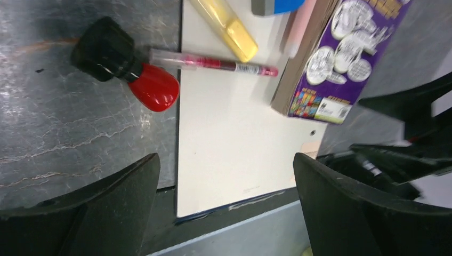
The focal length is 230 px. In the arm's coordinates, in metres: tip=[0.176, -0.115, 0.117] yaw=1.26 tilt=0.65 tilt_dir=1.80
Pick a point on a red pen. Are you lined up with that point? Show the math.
Red pen: pixel (162, 58)
Where the gripper would land if lowered vertically: (166, 97)
Error right in the picture ≈ -0.002 m
Error up in the picture ≈ 0.041 m
Picture right, in the arm's axes = (cos(yaw), sin(yaw)) = (cos(1.26), sin(1.26)) = (0.306, 0.952)
Picture up, in the arm's axes = (-sin(yaw), cos(yaw)) = (-0.952, 0.306)
Move = error right · picture right + error up · picture up = -0.002 · (0.306, 0.952) + 0.041 · (-0.952, 0.306) = (-0.040, 0.011) m
Goal = tip + move = (0.176, -0.115) + (-0.040, 0.011) = (0.136, -0.104) m
Distance to move = √((-0.040)² + 0.011²) = 0.041 m
Lined up (within 0.02 m)? 0.041 ≥ 0.02, so no
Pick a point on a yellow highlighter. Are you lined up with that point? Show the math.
Yellow highlighter: pixel (217, 13)
Where the gripper would land if lowered vertically: (166, 97)
Error right in the picture ≈ 0.047 m
Error up in the picture ≈ 0.075 m
Picture right, in the arm's axes = (cos(yaw), sin(yaw)) = (cos(1.26), sin(1.26)) = (0.306, 0.952)
Picture up, in the arm's axes = (-sin(yaw), cos(yaw)) = (-0.952, 0.306)
Move = error right · picture right + error up · picture up = 0.047 · (0.306, 0.952) + 0.075 · (-0.952, 0.306) = (-0.057, 0.068) m
Goal = tip + move = (0.176, -0.115) + (-0.057, 0.068) = (0.119, -0.047) m
Distance to move = √((-0.057)² + 0.068²) = 0.089 m
Lined up (within 0.02 m)? 0.089 ≥ 0.02, so no
